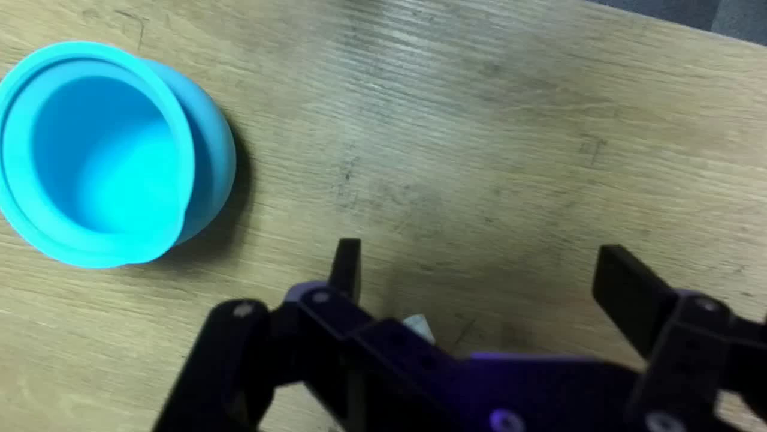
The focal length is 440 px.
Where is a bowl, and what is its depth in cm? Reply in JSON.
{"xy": [118, 143], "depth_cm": 22.5}
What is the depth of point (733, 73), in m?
0.235
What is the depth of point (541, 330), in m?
0.264
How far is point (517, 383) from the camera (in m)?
0.088
